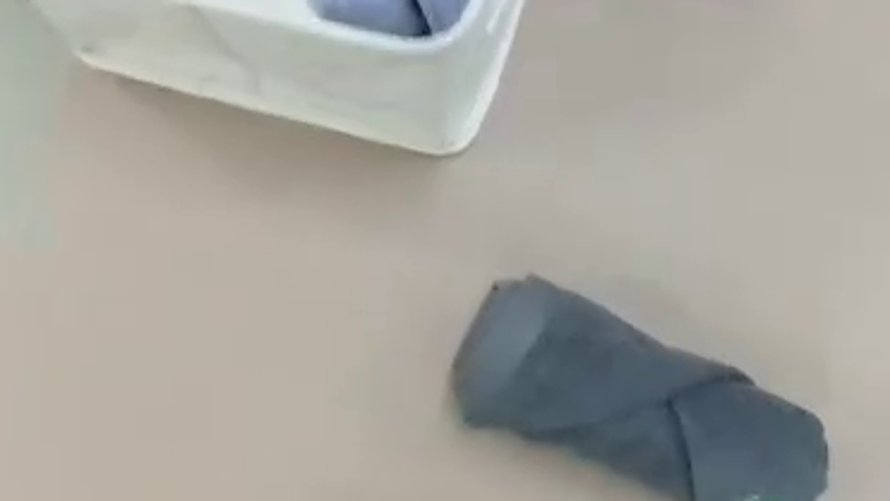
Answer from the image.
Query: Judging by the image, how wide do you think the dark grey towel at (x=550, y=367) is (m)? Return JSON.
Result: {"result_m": 0.068}
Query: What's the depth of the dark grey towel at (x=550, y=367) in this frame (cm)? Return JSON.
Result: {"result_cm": 42.5}
